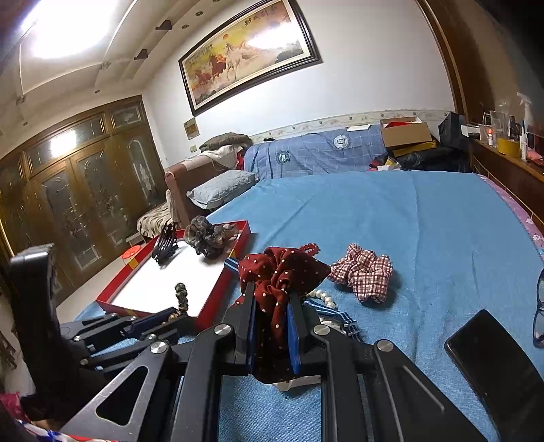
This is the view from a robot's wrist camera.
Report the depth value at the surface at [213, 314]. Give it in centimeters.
25.6 centimeters
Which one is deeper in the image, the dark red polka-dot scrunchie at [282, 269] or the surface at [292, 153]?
the surface at [292, 153]
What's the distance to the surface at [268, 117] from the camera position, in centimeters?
201.2 centimeters
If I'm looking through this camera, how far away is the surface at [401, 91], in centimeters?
116.7 centimeters
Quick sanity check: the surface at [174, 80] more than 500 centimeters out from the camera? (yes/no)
no
